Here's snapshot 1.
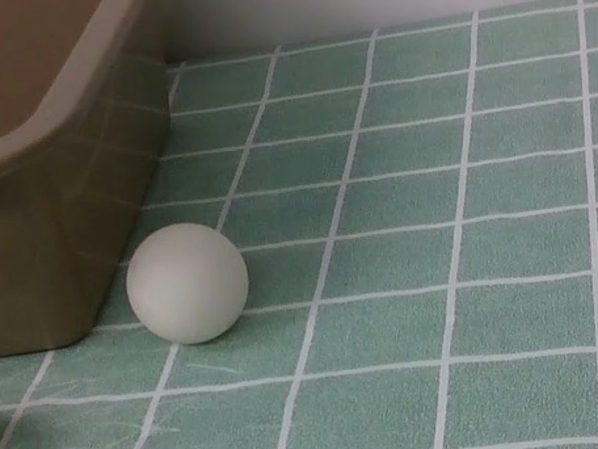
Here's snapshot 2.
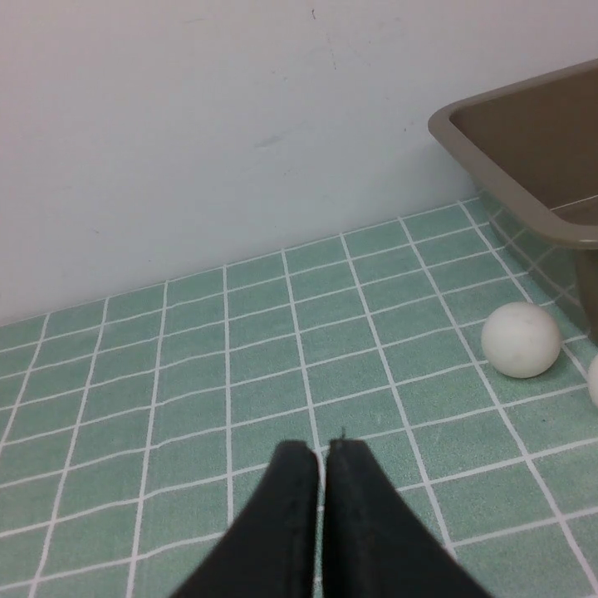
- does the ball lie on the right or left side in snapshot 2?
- Right.
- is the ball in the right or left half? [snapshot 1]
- Left.
